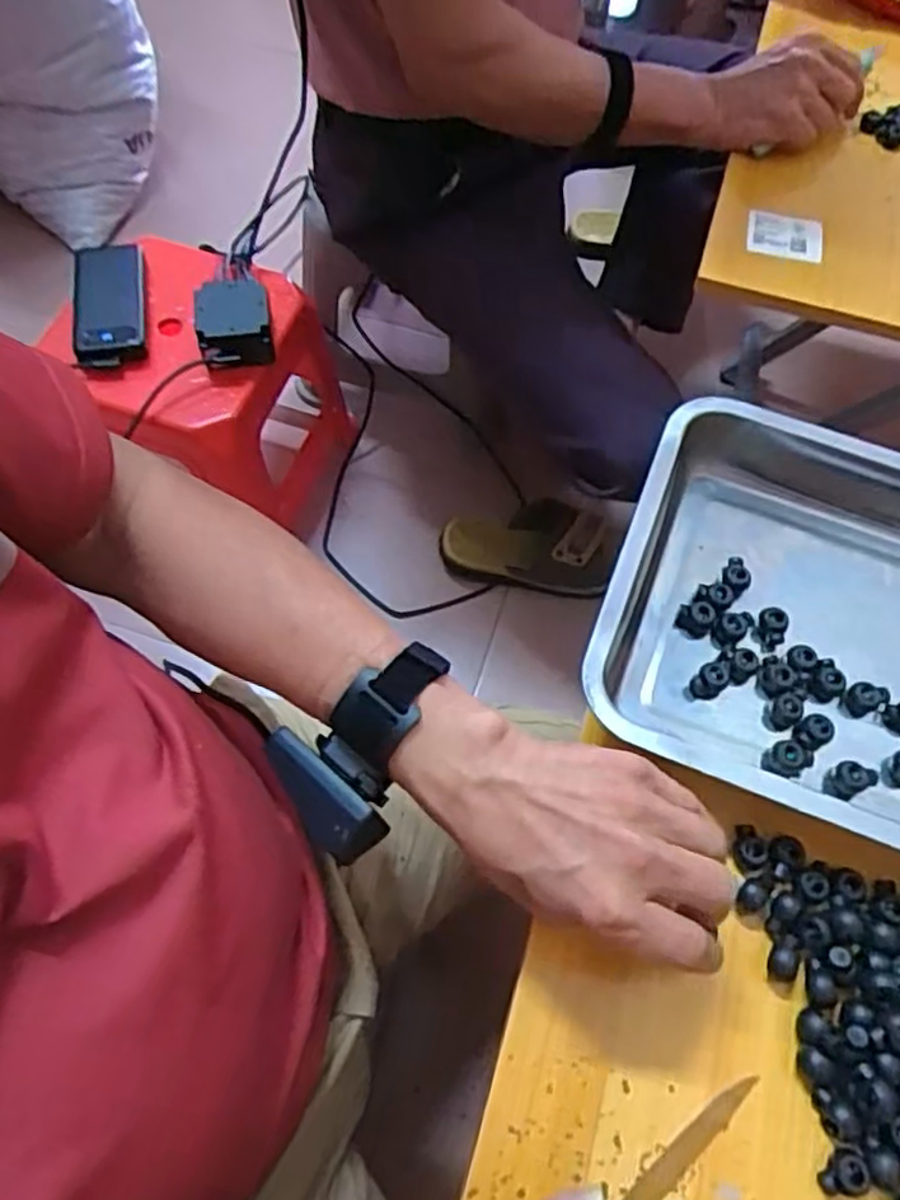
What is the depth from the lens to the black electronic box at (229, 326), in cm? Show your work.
Opposite edges: (234, 276), (234, 367)
Actual size across the line of sight ≈ 9.3 cm
Apparent size = 367 - 276 = 91 px
Focal length ≈ 810 px
Distance = focal length * actual size / apparent size = 810 * 9.3 / 91 = 82.8 cm
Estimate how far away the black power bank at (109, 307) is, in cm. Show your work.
Opposite edges: (106, 245), (110, 368)
Actual size across the line of sight ≈ 13.0 cm
Apparent size = sqrt((110 - 106)^2 + (368 - 245)^2) = 123 px
Distance = focal length * actual size / apparent size = 810 * 13.0 / 123 = 85.6 cm
